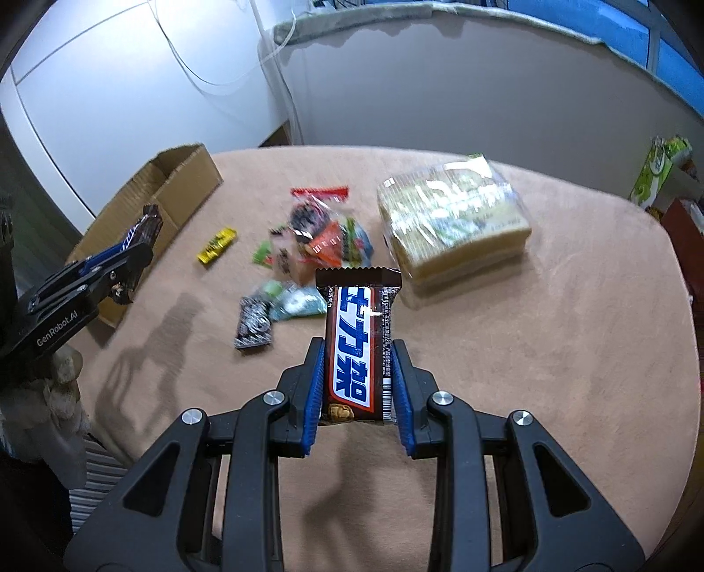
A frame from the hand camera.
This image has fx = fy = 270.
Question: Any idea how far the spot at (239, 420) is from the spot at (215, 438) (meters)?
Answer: About 0.010 meters.

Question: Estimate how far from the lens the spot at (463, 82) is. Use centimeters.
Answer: About 48.2 centimeters.

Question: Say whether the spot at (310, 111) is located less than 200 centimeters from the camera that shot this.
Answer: Yep.

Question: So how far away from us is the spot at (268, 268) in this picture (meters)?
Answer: About 0.225 meters.

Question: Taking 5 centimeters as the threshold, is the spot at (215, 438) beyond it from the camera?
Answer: Yep.

